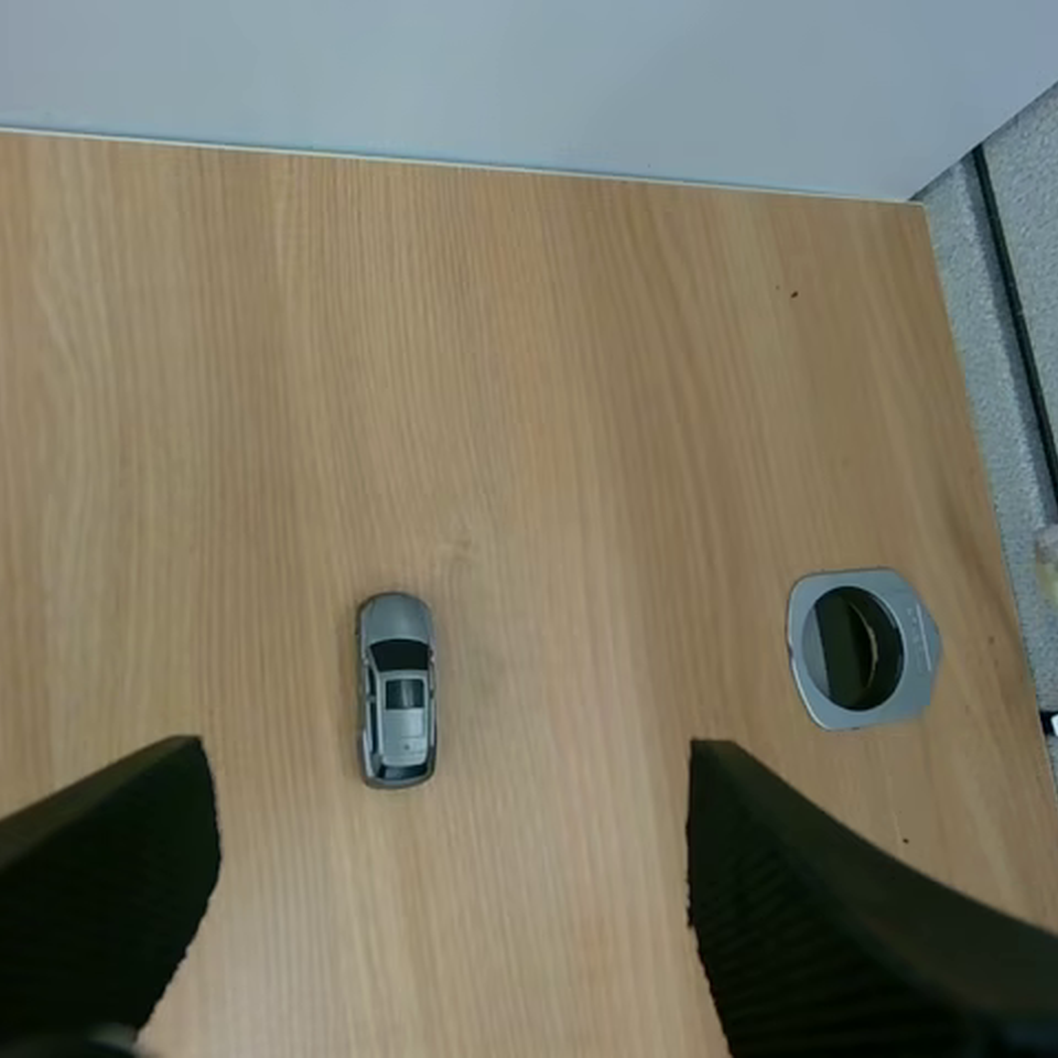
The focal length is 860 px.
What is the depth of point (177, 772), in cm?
10.4
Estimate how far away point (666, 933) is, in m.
0.329
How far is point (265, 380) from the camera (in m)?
0.318
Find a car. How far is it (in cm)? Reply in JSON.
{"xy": [393, 622], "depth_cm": 30.1}
